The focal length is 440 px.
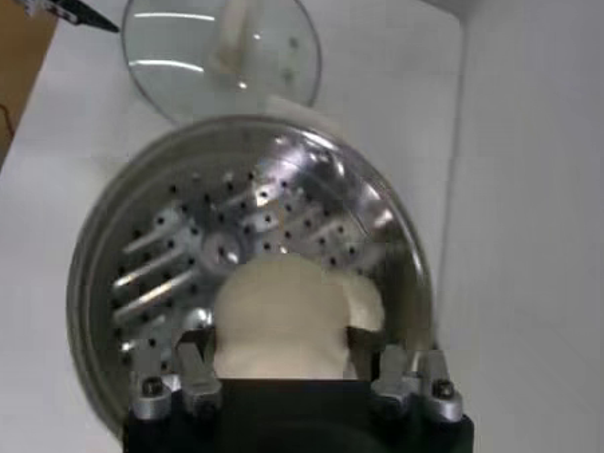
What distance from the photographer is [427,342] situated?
0.369 m

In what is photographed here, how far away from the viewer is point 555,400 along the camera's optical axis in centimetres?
44.5

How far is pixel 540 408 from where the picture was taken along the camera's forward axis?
0.458m

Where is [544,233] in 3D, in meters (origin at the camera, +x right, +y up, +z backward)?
(0.270, -0.009, -0.516)

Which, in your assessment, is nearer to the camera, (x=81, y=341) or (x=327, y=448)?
(x=327, y=448)

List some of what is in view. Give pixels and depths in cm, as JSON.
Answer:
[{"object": "steamer", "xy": [152, 253], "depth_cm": 36.8}]

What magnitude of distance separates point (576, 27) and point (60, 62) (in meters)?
0.635

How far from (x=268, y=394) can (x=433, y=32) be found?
726 millimetres

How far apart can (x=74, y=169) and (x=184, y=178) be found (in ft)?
0.726

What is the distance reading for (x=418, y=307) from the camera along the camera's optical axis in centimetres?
37.9

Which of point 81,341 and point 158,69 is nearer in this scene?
point 81,341

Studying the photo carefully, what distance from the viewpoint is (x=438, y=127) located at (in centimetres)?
69.8

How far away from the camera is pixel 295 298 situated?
0.223 meters

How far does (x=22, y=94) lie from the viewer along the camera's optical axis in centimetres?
115.9

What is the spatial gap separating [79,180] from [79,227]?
58 mm

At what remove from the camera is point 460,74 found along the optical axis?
73.7cm

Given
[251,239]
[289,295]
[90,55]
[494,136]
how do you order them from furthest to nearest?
[494,136] → [90,55] → [251,239] → [289,295]

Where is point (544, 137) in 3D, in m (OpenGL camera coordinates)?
(0.291, 0.107, -0.558)
